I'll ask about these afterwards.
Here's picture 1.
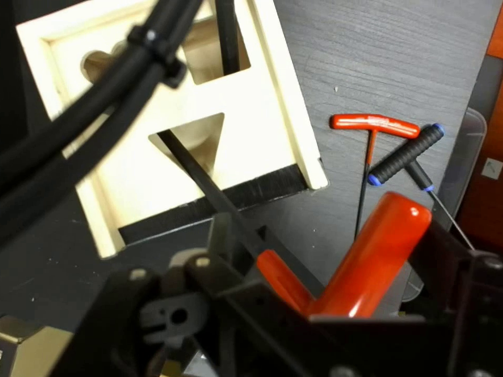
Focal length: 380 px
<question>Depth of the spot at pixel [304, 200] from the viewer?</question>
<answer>About 359 millimeters.</answer>
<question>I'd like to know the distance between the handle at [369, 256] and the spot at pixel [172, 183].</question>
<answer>About 125 millimeters.</answer>
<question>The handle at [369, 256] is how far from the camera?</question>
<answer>About 145 millimeters.</answer>
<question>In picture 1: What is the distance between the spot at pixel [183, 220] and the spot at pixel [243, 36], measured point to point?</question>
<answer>About 112 millimeters.</answer>
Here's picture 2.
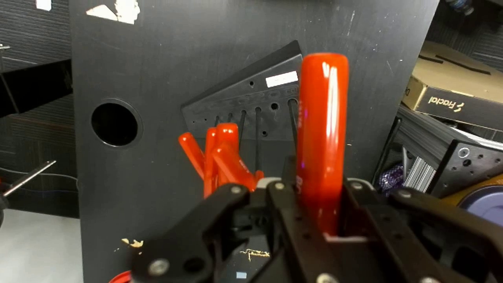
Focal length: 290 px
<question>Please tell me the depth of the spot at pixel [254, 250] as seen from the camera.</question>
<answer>About 551 millimeters.</answer>
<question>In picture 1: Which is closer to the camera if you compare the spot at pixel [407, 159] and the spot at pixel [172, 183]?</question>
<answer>The spot at pixel [172, 183].</answer>
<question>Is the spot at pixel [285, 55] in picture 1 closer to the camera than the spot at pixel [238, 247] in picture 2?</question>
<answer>No.</answer>
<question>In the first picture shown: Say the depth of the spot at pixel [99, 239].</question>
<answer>About 221 millimeters.</answer>
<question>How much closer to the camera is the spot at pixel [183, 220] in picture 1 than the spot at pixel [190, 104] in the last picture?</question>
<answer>201 millimeters.</answer>
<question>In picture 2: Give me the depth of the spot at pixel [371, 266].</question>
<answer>About 85 millimeters.</answer>
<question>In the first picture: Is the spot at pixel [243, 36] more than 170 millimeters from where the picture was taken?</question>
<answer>Yes.</answer>
